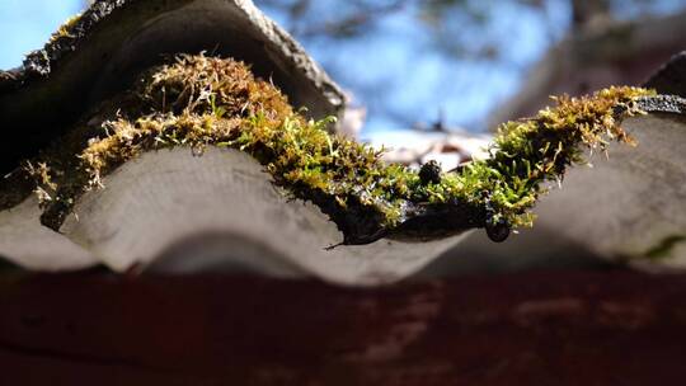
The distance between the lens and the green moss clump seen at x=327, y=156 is 0.376 m.
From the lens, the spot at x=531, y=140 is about 0.393 m away.
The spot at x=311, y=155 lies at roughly 0.376 m from the camera.
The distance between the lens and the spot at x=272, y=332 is 0.475 m.
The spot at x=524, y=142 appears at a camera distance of 0.393 m.
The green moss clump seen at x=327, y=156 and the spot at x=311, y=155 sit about 0.005 m from each other.
